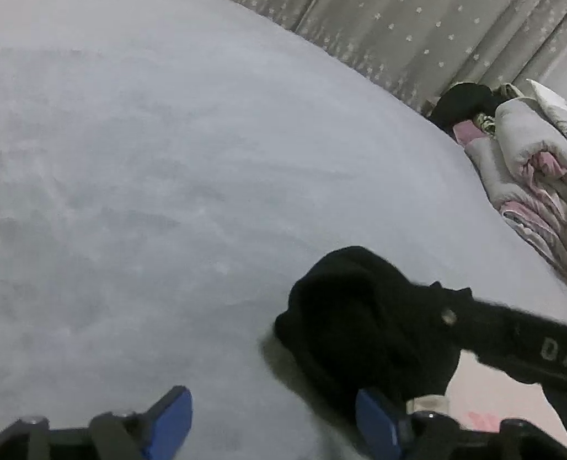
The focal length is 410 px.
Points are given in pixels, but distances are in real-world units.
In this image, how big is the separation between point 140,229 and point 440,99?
1879mm

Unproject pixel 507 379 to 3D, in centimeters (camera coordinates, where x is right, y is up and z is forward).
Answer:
(20.7, -12.9, 31.8)

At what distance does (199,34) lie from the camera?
0.628m

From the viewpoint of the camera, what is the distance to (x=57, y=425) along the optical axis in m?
0.116

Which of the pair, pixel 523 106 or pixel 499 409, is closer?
pixel 499 409

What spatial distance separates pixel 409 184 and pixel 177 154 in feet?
1.279

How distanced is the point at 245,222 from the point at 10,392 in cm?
18.7

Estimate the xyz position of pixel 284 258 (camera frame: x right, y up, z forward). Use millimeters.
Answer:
(1, -19, 268)

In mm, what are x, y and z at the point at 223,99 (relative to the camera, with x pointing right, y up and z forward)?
(-64, 145, 437)

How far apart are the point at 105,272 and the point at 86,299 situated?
0.020 m

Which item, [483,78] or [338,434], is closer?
[338,434]

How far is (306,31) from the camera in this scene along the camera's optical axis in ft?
6.835

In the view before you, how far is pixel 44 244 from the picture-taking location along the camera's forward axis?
17.2cm

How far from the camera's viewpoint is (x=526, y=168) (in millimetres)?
885

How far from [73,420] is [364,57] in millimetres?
2319

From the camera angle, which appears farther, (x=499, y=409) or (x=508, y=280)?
(x=508, y=280)

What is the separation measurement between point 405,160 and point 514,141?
49.0 cm

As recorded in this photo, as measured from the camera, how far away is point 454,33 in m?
1.972

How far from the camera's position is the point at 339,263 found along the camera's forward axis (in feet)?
0.719

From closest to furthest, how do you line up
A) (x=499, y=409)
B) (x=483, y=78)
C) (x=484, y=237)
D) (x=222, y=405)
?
1. (x=222, y=405)
2. (x=499, y=409)
3. (x=484, y=237)
4. (x=483, y=78)

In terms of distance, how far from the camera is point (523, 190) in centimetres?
89.9

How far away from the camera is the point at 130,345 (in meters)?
0.159

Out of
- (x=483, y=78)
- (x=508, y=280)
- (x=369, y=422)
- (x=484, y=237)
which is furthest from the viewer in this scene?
(x=483, y=78)
